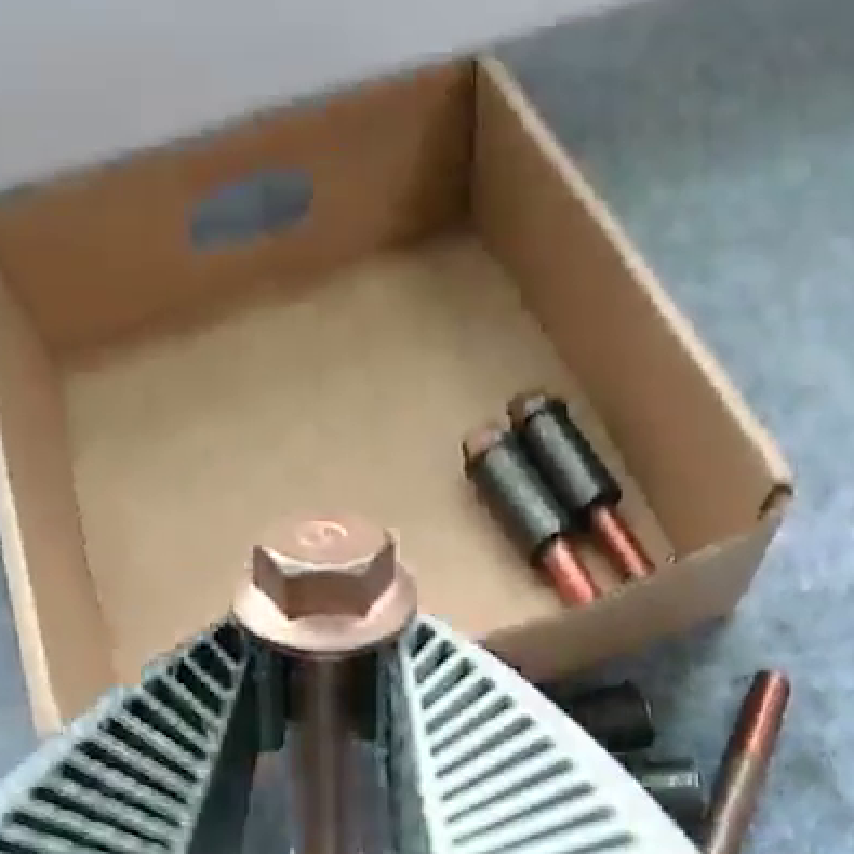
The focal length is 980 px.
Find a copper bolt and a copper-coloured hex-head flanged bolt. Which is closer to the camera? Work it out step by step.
Copper bolt: pixel (749, 751), depth ≈ 24.6 cm
Copper-coloured hex-head flanged bolt: pixel (513, 491), depth ≈ 28.4 cm
Comparison: 24.6 < 28.4
Closer: copper bolt
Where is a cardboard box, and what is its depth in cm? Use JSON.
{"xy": [197, 377], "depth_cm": 33.6}
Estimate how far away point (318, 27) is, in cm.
42.1
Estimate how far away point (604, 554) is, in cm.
28.3
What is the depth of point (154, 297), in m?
0.348
